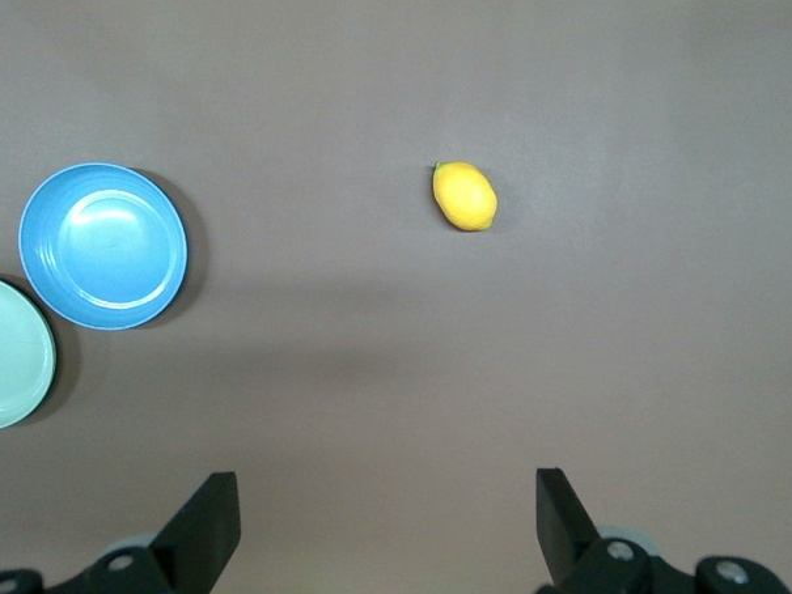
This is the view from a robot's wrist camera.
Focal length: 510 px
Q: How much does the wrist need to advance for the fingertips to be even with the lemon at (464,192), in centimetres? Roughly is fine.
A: 40 centimetres along the approach axis.
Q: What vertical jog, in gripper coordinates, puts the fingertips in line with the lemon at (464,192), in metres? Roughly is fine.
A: It's 0.12 metres up in the gripper's frame.
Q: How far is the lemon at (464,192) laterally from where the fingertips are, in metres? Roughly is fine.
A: Close to 0.06 metres right.
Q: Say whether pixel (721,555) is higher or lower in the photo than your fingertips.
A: In the photo, pixel (721,555) appears lower than the fingertips.
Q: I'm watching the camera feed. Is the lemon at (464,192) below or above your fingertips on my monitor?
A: In the photo, the lemon at (464,192) is above the fingertips.
